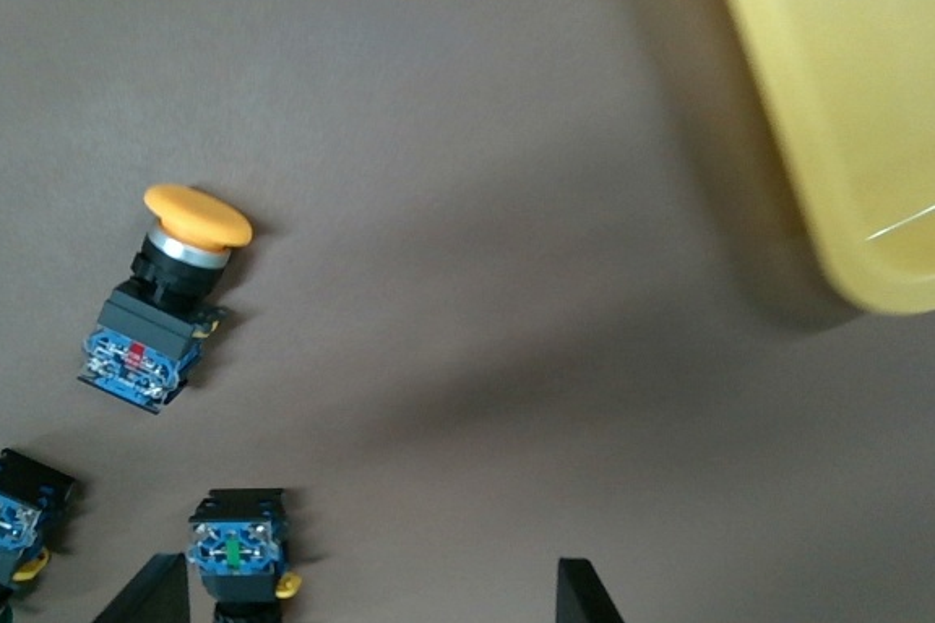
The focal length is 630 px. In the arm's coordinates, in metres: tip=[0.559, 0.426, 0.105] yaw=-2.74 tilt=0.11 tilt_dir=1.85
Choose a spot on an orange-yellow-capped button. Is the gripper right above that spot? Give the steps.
Orange-yellow-capped button: at (197, 218)
Where the gripper would land: (395, 424)
Error right in the picture: about -0.065 m
Error up in the picture: about 0.088 m
Picture right, in the arm's axes = (cos(yaw), sin(yaw)) = (cos(-2.74), sin(-2.74)) = (-0.920, -0.391)
Picture up, in the arm's axes = (-sin(yaw), cos(yaw)) = (0.391, -0.920)
Move = error right * picture right + error up * picture up = -0.065 * (-0.920, -0.391) + 0.088 * (0.391, -0.920) = (0.094, -0.056) m
Target = tip + move = (0.559, 0.426) + (0.094, -0.056) = (0.653, 0.370) m
Distance to move = sqrt(0.094^2 + (-0.056)^2) = 0.109 m
Lined up (within 0.02 m)? 0.109 >= 0.02, so no
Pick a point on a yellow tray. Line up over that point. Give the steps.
Yellow tray: at (835, 23)
Where the gripper would land: (395, 424)
Error right in the picture: about 0.165 m
Error up in the picture: about 0.156 m
Picture right, in the arm's axes = (cos(yaw), sin(yaw)) = (cos(-2.74), sin(-2.74)) = (-0.920, -0.391)
Picture up, in the arm's axes = (-sin(yaw), cos(yaw)) = (0.391, -0.920)
Move = error right * picture right + error up * picture up = 0.165 * (-0.920, -0.391) + 0.156 * (0.391, -0.920) = (-0.091, -0.208) m
Target = tip + move = (0.559, 0.426) + (-0.091, -0.208) = (0.468, 0.218) m
Distance to move = sqrt((-0.091)^2 + (-0.208)^2) = 0.227 m
Already lined up (within 0.02 m)? 0.227 >= 0.02, so no
